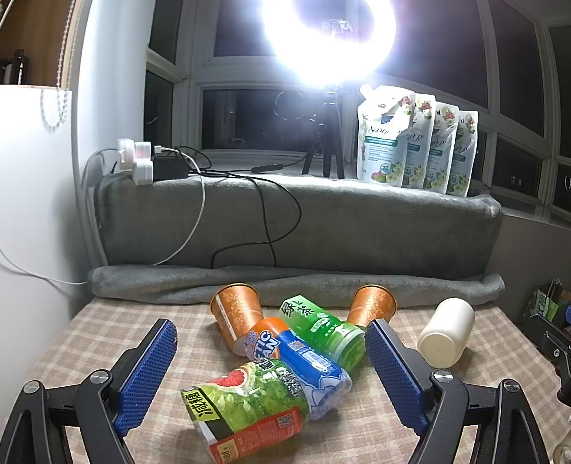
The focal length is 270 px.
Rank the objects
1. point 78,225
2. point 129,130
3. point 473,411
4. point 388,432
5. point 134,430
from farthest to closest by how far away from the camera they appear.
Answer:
1. point 129,130
2. point 78,225
3. point 388,432
4. point 134,430
5. point 473,411

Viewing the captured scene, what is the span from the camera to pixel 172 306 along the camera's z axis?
0.406m

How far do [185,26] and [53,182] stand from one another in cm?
98.5

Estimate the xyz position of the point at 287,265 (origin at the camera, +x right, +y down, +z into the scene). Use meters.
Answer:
(0.003, 0.058, 0.462)

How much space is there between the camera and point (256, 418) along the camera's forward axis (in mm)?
172

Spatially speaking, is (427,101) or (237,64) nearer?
(427,101)

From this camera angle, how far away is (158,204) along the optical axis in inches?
16.39

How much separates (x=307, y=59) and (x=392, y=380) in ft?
1.744

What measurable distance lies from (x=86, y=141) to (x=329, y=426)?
2.033 feet

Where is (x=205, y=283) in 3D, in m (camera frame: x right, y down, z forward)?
(-0.133, 0.085, 0.425)

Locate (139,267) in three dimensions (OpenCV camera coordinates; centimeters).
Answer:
(-26.1, 6.0, 42.3)

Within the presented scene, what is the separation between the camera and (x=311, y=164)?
526mm

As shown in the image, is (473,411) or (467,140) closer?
(473,411)

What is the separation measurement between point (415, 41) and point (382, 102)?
0.955m

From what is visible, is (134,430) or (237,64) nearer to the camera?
(134,430)

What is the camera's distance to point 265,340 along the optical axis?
0.923 feet

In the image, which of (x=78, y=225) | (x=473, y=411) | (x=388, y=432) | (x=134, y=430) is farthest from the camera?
(x=78, y=225)

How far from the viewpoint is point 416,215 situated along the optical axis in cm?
44.4

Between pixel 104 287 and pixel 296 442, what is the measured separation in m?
0.392

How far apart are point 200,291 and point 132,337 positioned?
139mm

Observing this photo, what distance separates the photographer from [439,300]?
434 mm

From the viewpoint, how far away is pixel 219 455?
148mm

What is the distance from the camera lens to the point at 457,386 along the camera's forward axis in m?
0.060
